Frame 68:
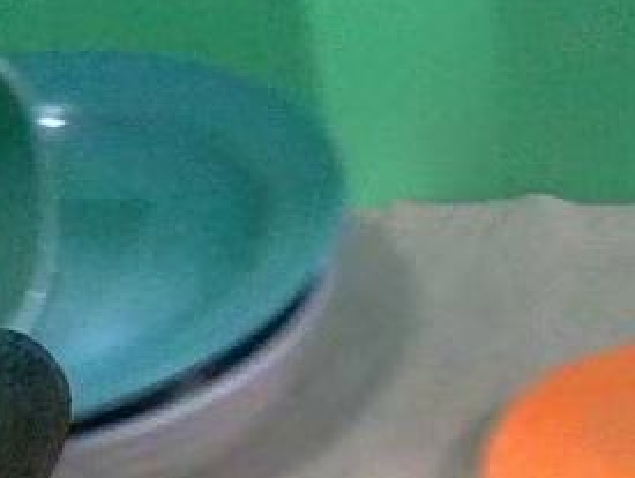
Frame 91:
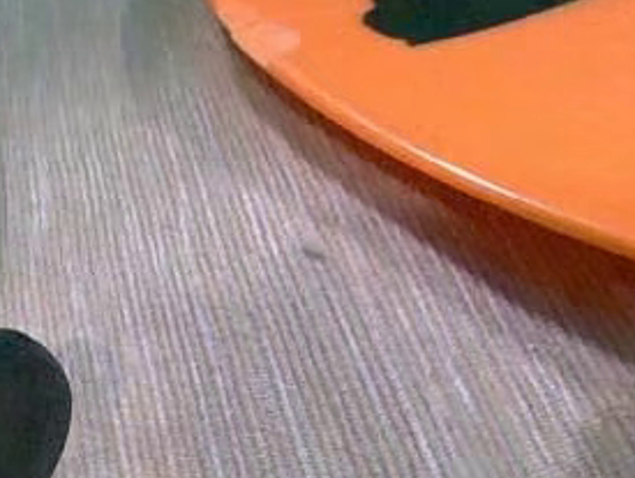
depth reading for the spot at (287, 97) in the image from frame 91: 160 millimeters
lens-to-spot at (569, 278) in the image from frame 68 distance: 367 millimeters
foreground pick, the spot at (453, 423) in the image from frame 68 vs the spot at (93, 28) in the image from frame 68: The spot at (453, 423) in the image from frame 68
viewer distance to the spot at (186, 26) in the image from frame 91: 180 millimeters
